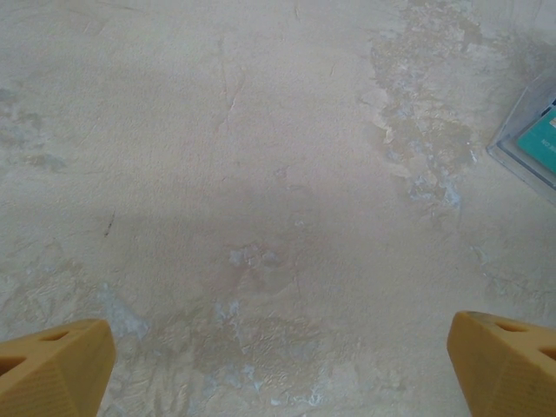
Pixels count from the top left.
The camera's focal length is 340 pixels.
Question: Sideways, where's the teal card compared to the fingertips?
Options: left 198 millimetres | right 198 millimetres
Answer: right 198 millimetres

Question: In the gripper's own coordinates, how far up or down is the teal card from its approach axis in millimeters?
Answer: Up 3 millimetres

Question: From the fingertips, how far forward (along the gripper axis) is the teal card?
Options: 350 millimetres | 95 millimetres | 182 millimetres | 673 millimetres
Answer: 182 millimetres

